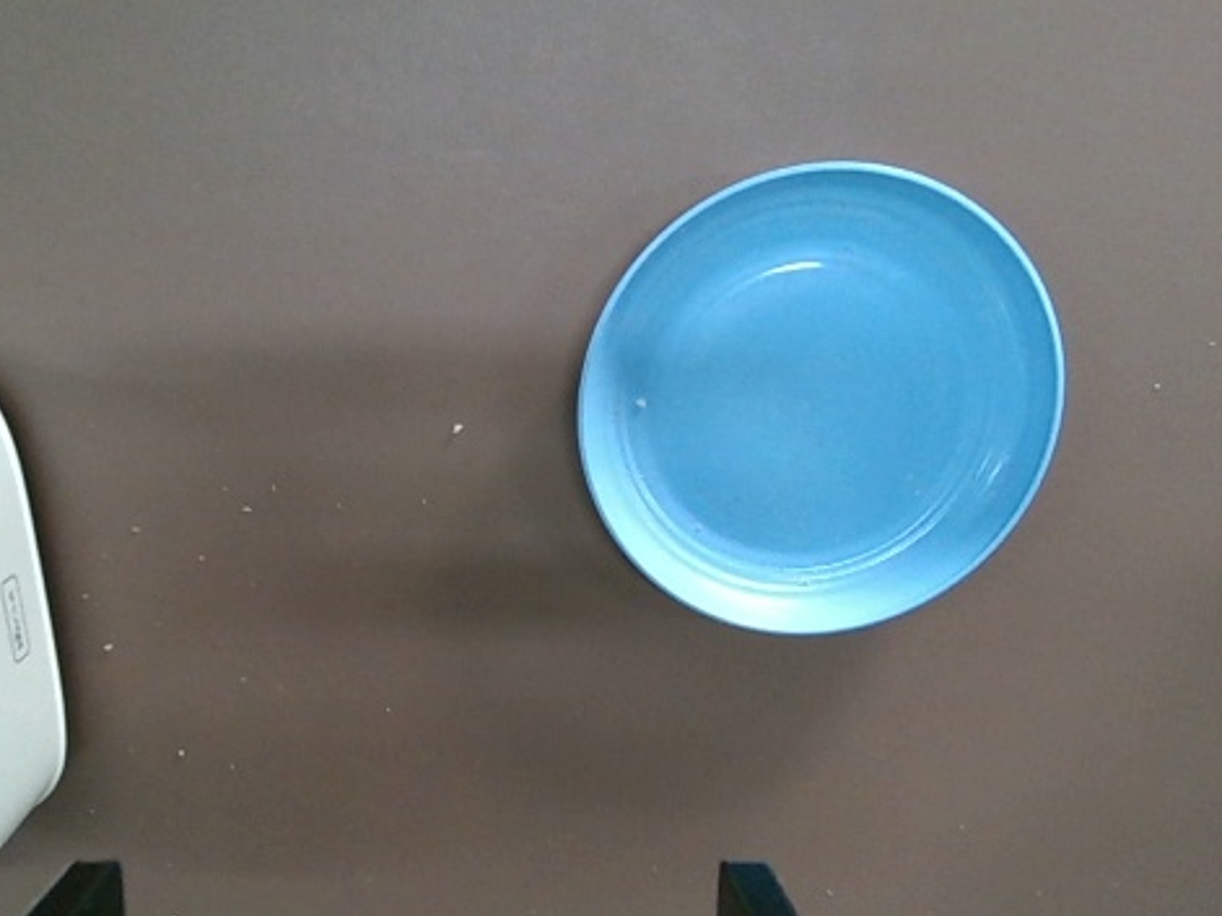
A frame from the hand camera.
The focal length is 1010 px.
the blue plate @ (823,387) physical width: 197 mm
